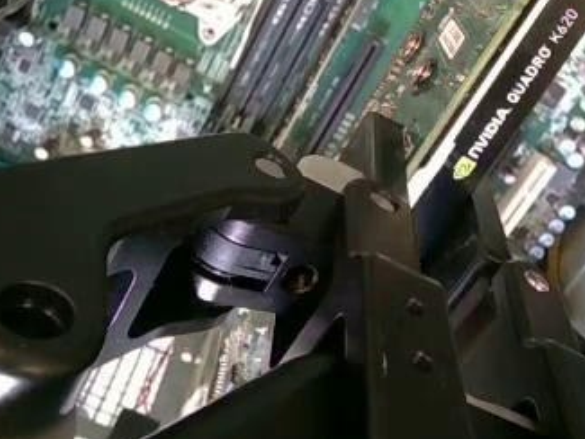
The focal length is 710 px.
Determine the distance from the gpu at x=521, y=60 to the spot at x=56, y=297. I need it in cm.
Answer: The distance is about 8.7 cm.
Which is closest to the camera between the spot at x=373, y=391 and the gpu at x=521, y=60?
Answer: The spot at x=373, y=391, I think.
how far away is the spot at x=513, y=402 from the spot at x=180, y=299
I need it in cm.
Answer: Approximately 5.0 cm.
So how far away from us is the spot at x=513, y=402 in this picture, in cm?
Answer: The camera is 9.7 cm from the spot at x=513, y=402.
depth of the spot at x=535, y=9
I need it in cm.
Answer: That's 11.9 cm.
Where along the depth axis is the spot at x=139, y=47, counting from the camera, in cm?
Answer: Roughly 33.0 cm from the viewpoint.
Answer this for the image: the spot at x=101, y=425 closer to the camera than the spot at x=180, y=299? (yes/no)
Answer: no
Based on this photo, what's the distance between the spot at x=101, y=425 and the spot at x=373, y=391, in cm?
Answer: Just about 20.6 cm.
